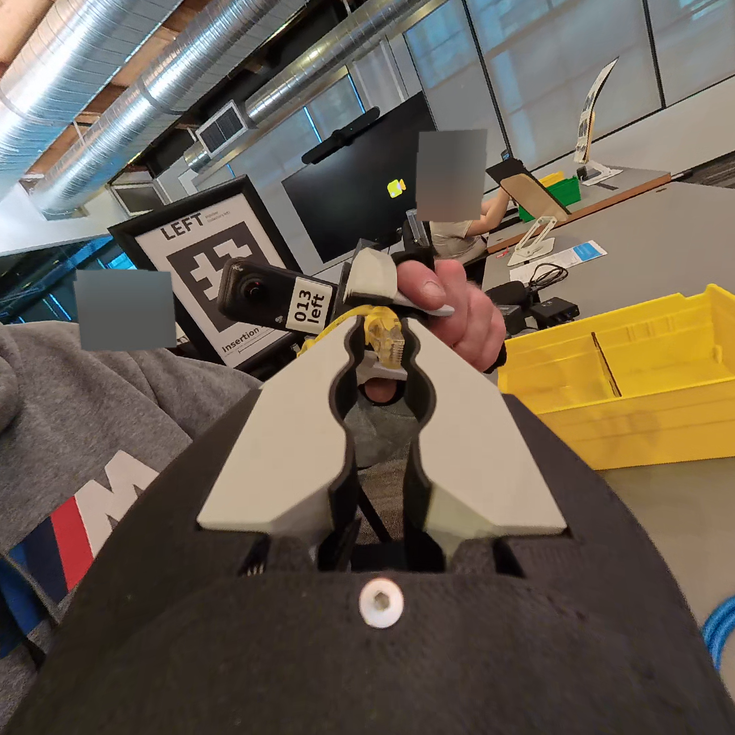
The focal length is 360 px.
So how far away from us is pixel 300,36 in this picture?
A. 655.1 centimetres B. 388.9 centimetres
B
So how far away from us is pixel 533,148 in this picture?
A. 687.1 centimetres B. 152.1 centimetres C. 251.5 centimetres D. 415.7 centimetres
D
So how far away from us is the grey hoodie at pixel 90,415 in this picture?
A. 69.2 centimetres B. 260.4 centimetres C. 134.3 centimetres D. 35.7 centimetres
D
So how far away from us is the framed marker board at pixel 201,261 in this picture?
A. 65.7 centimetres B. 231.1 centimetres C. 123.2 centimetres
A
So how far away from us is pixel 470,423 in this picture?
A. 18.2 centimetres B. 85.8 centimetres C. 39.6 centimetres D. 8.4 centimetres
D
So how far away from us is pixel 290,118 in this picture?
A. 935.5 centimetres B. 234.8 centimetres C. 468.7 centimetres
C
